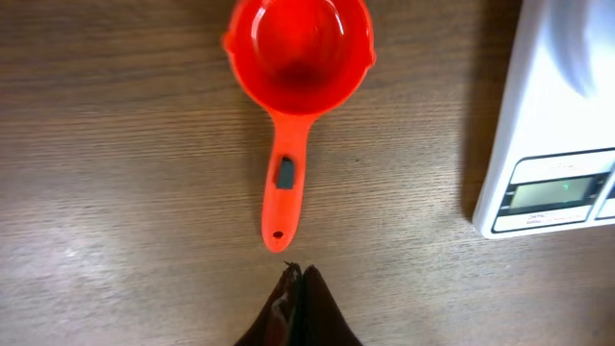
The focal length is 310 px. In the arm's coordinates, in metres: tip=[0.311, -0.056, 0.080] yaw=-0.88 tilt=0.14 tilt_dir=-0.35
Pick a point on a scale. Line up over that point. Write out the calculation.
Scale: pixel (548, 193)
Going straight down, the gripper lands at: (289, 188)
Gap right in the image ≈ 0.155 m
Gap up in the image ≈ -0.012 m
Image right, in the arm's axes = (cos(yaw), sin(yaw)) = (cos(-0.88), sin(-0.88)) = (0.637, -0.771)
Image up, in the arm's axes = (-sin(yaw), cos(yaw)) = (0.771, 0.637)
Move = gap right × image right + gap up × image up = 0.155 × (0.637, -0.771) + (-0.012) × (0.771, 0.637) = (0.089, -0.127) m
Goal = tip + move = (0.311, -0.056) + (0.089, -0.127) = (0.400, -0.183) m
Distance to move = √(0.089² + (-0.127)²) = 0.155 m
Lined up before moving (within 0.02 m)? 0.155 ≥ 0.02, so no
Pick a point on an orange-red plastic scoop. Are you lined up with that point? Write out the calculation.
Orange-red plastic scoop: pixel (298, 41)
Going straight down, the gripper lands at: (289, 188)
Gap right in the image ≈ 0.005 m
Gap up in the image ≈ 0.069 m
Image right, in the arm's axes = (cos(yaw), sin(yaw)) = (cos(-0.88), sin(-0.88)) = (0.637, -0.771)
Image up, in the arm's axes = (-sin(yaw), cos(yaw)) = (0.771, 0.637)
Move = gap right × image right + gap up × image up = 0.005 × (0.637, -0.771) + 0.069 × (0.771, 0.637) = (0.056, 0.040) m
Goal = tip + move = (0.311, -0.056) + (0.056, 0.040) = (0.367, -0.016) m
Distance to move = √(0.056² + 0.040²) = 0.069 m
Lined up (within 0.02 m)? 0.069 ≥ 0.02, so no
